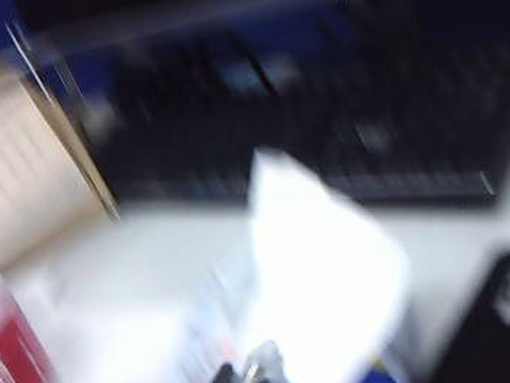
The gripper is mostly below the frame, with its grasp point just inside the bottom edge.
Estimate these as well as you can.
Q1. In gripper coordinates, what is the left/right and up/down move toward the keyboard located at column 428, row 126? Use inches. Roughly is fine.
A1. 3 inches to the right, 6 inches down

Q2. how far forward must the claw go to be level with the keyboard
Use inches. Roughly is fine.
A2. 13 inches

